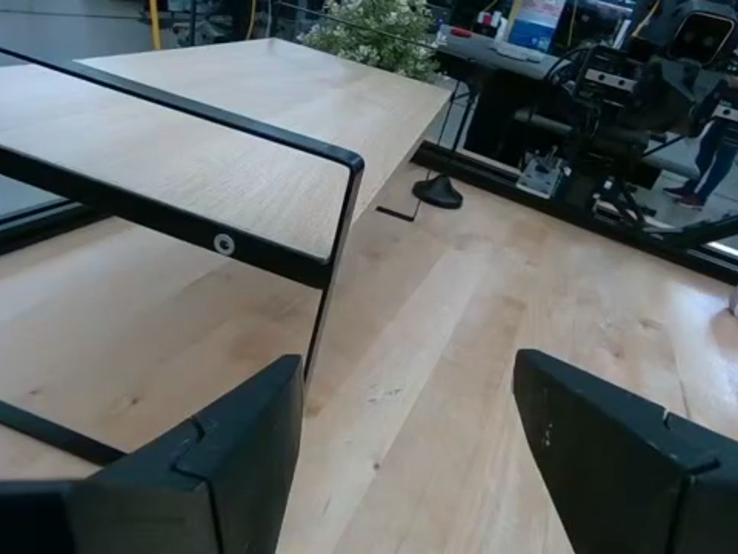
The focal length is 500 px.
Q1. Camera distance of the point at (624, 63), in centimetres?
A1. 51.6 centimetres

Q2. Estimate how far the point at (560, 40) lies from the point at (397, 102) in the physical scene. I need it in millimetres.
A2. 934 millimetres

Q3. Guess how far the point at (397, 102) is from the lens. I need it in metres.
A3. 0.395 metres

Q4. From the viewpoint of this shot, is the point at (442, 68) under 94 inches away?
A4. yes

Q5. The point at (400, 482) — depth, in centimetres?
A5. 27.1 centimetres

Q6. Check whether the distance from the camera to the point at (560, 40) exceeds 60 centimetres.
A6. yes

